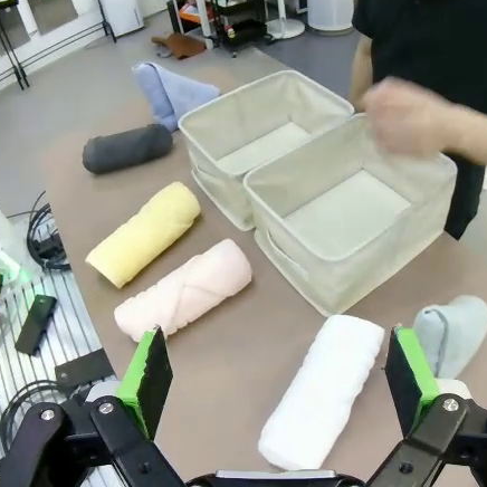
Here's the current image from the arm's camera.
From the camera's view, which side of the pink roll located at x=216, y=275 should I push, right or left, to slide it away from the white roll located at x=303, y=430? -> right
Would taping a card over the left half of the image leave the dark grey towel located at x=133, y=146 mostly uncovered? -> no
If a tape measure were stretched from the pink roll located at x=216, y=275 to the white roll located at x=303, y=430, which way would it unroll in the image, right or left? -> right
Sharing only one half of the picture, right or left, which half would mostly show the dark grey towel located at x=133, y=146? -> left
